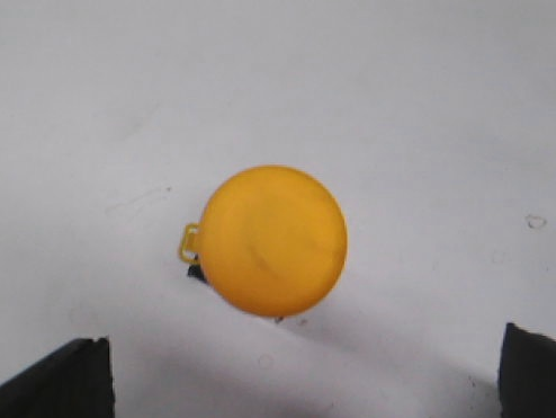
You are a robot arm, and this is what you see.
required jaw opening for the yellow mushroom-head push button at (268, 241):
3.8cm
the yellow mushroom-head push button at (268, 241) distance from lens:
13.7cm
